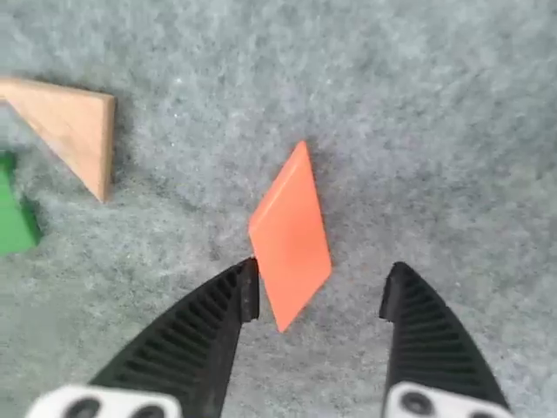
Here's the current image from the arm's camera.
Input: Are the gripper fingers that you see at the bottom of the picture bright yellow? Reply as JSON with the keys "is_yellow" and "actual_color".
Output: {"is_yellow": false, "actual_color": "black"}
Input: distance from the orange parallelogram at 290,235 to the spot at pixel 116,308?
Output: Roughly 81 mm.
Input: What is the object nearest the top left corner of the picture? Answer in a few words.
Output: A light wooden triangular block
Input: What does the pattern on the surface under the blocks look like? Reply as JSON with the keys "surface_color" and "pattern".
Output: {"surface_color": "grey", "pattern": "mottled and speckled"}
